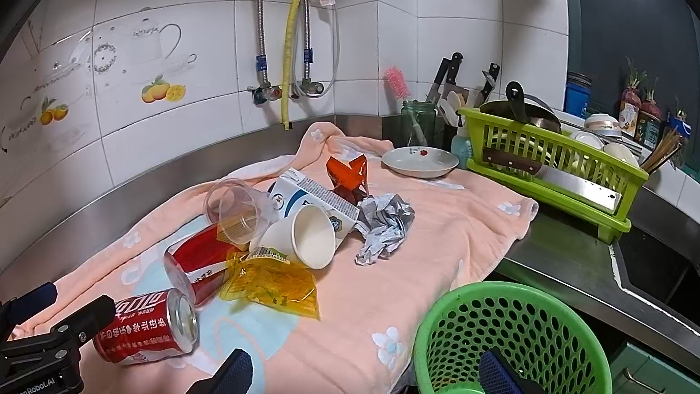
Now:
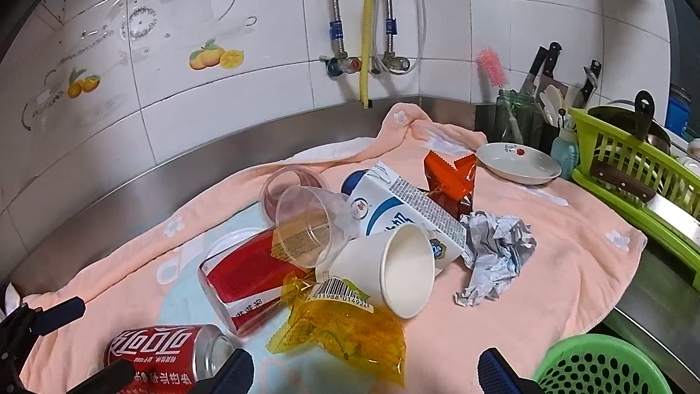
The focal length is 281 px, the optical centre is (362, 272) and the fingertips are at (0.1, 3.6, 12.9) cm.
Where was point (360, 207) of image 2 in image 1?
[277, 200]
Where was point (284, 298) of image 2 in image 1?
[227, 270]
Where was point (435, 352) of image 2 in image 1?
[343, 296]
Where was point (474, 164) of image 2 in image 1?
[365, 162]
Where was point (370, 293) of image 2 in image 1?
[287, 253]
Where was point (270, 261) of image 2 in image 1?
[216, 244]
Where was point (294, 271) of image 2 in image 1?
[233, 248]
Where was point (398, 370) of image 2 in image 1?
[314, 309]
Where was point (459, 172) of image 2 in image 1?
[352, 169]
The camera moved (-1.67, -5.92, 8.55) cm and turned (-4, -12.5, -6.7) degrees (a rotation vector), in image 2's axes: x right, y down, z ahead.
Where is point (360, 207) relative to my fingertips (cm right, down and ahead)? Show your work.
Match in image 1: (277, 200)
Lens distortion: too large to triangulate
Depth by eye ≈ 24.4 cm
Right of the camera ≈ -0.3 cm
Down from the camera ≈ -5.8 cm
Offset = (right, down, depth) − fingertips = (-0.3, -5.8, 24.4) − (0.1, 3.6, 12.9) = (-0.4, -9.4, 11.5) cm
Between the fingers? no
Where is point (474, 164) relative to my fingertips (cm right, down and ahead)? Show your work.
Match in image 1: (365, 162)
Lens distortion: too large to triangulate
Depth by eye ≈ 26.8 cm
Right of the camera ≈ 12.0 cm
Down from the camera ≈ -11.7 cm
Offset = (right, down, depth) − fingertips = (12.0, -11.7, 26.8) − (0.1, 3.6, 12.9) = (11.9, -15.3, 13.9) cm
Between the fingers? no
